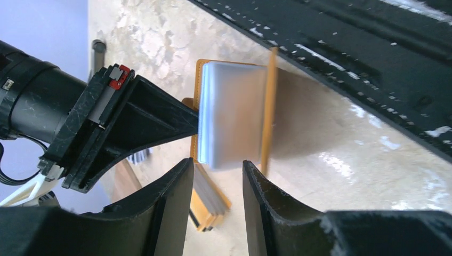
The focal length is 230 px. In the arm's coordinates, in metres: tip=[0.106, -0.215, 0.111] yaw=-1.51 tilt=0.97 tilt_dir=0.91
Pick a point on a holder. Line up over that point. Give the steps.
Holder: pixel (234, 117)
Spot straight below the gripper: (301, 136)
Error right in the picture ≈ -0.032 m
Error up in the picture ≈ 0.021 m
Picture right, in the arm's axes = (cos(yaw), sin(yaw)) = (cos(-1.51), sin(-1.51)) = (0.061, -0.998)
Picture up, in the arm's axes = (-sin(yaw), cos(yaw)) = (0.998, 0.061)
Move = error right × picture right + error up × picture up = -0.032 × (0.061, -0.998) + 0.021 × (0.998, 0.061) = (0.019, 0.033) m
Target = tip + move = (0.106, -0.215) + (0.019, 0.033) = (0.125, -0.182) m
Length of the move = √(0.019² + 0.033²) = 0.038 m
Lined up already (within 0.02 m)? 0.038 ≥ 0.02, so no
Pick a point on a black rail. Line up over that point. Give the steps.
Black rail: pixel (373, 64)
Spot straight below the gripper: (301, 136)
Error right in the picture ≈ 0.052 m
Error up in the picture ≈ 0.066 m
Picture right, in the arm's axes = (cos(yaw), sin(yaw)) = (cos(-1.51), sin(-1.51)) = (0.061, -0.998)
Picture up, in the arm's axes = (-sin(yaw), cos(yaw)) = (0.998, 0.061)
Move = error right × picture right + error up × picture up = 0.052 × (0.061, -0.998) + 0.066 × (0.998, 0.061) = (0.069, -0.048) m
Target = tip + move = (0.106, -0.215) + (0.069, -0.048) = (0.175, -0.263) m
Length of the move = √(0.069² + (-0.048)²) = 0.084 m
Lined up already (within 0.02 m)? 0.084 ≥ 0.02, so no
